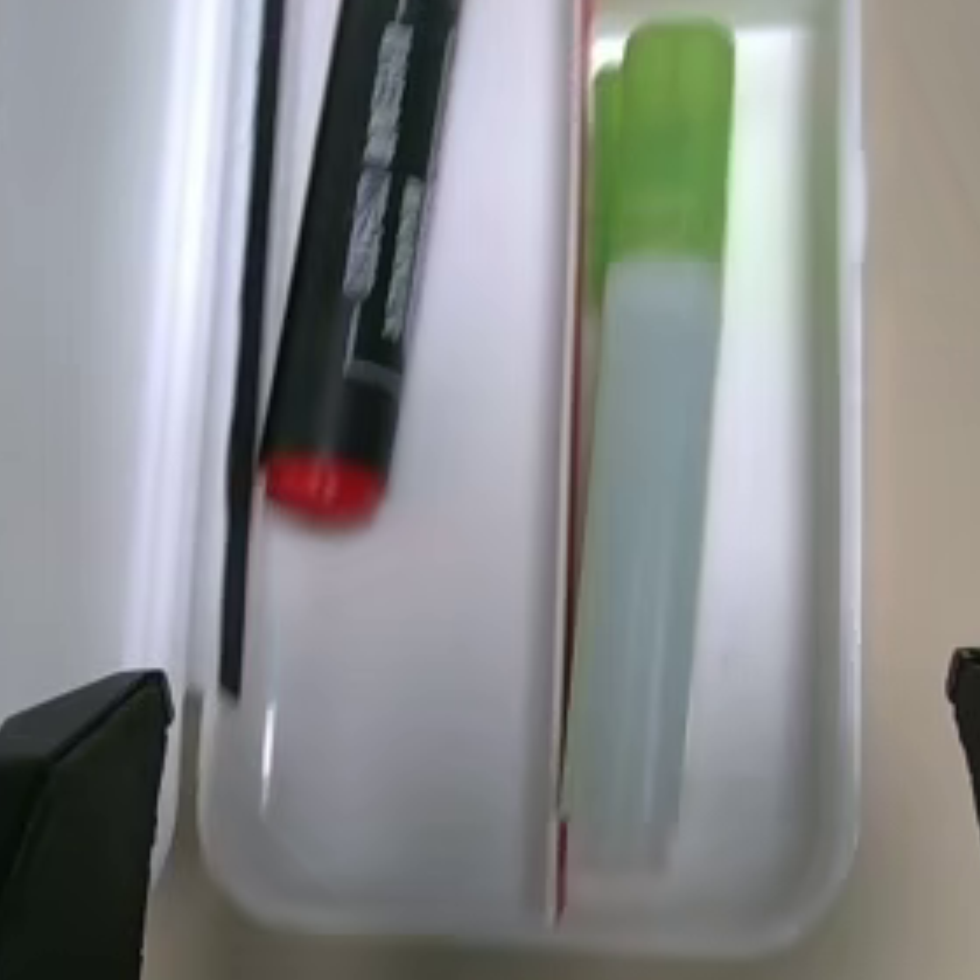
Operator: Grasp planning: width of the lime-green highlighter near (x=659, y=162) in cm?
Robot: About 1.5 centimetres.
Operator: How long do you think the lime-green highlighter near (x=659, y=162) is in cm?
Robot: About 11.2 centimetres.
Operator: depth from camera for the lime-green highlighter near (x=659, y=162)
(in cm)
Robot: About 17.9 centimetres.
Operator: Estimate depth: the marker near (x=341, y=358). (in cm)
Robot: About 18.5 centimetres.
